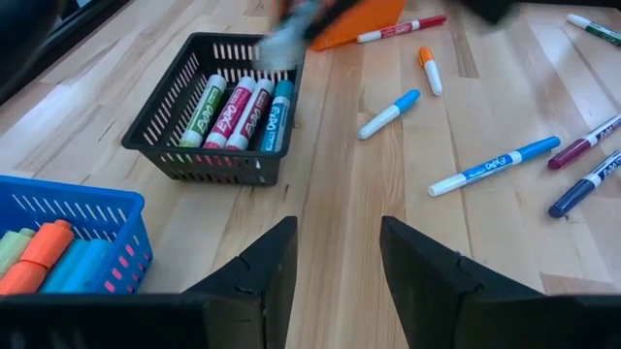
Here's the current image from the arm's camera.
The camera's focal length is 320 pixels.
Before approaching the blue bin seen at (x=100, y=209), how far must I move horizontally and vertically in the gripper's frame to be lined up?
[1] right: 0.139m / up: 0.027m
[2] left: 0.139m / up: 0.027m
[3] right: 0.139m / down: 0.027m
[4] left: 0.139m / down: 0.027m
4
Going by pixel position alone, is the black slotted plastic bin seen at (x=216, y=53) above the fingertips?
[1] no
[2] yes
2
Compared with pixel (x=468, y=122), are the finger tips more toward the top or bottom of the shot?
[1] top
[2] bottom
2
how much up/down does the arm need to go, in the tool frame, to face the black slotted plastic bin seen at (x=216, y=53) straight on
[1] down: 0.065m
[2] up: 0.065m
2
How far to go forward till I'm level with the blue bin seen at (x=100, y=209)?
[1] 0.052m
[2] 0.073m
2
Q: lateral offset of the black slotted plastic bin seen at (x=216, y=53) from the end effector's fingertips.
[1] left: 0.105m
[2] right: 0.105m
1
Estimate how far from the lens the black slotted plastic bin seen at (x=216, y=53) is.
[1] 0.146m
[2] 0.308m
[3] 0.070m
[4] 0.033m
2
